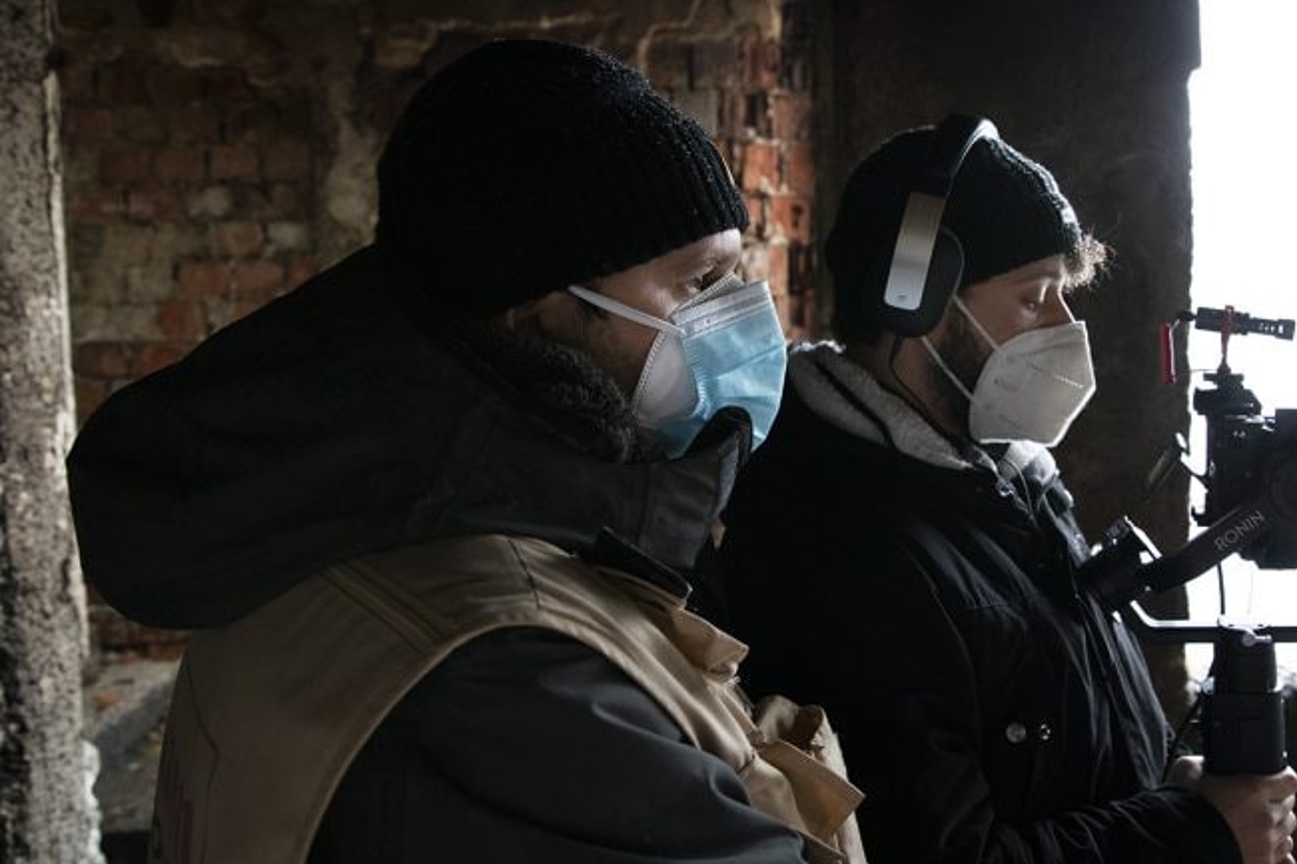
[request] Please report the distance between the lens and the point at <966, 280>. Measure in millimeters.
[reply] 1099 millimeters, roughly.
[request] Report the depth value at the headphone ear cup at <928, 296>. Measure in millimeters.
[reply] Somewhere near 1063 millimeters.
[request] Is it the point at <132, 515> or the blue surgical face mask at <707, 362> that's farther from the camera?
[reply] Probably the blue surgical face mask at <707, 362>.
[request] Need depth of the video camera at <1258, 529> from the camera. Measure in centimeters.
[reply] Looks like 101.9 centimeters.
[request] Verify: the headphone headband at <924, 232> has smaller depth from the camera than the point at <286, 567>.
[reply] No
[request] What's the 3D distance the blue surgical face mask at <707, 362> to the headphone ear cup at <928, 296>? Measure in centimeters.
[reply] It's about 21.3 centimeters.
